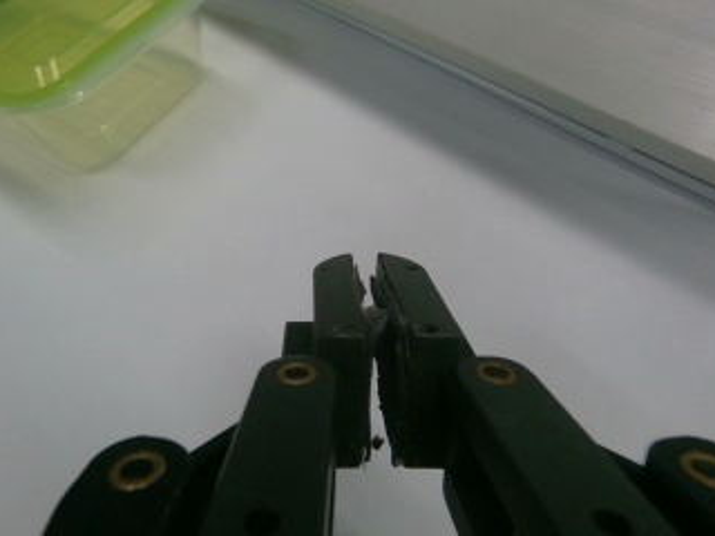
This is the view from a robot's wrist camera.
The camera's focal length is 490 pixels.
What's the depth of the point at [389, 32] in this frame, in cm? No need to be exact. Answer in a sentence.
The point at [389, 32] lies at roughly 23 cm from the camera.
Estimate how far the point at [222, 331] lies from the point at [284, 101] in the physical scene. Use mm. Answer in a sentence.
A straight line from the point at [284, 101] to the point at [222, 331] would be 117 mm long.
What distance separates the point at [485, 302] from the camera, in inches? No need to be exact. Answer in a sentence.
The depth of the point at [485, 302] is 7 in.
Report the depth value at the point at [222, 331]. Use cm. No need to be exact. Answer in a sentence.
From the viewpoint of this photo, the point at [222, 331] is 17 cm away.
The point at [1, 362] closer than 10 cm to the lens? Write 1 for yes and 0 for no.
0
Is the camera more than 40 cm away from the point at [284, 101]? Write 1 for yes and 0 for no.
0
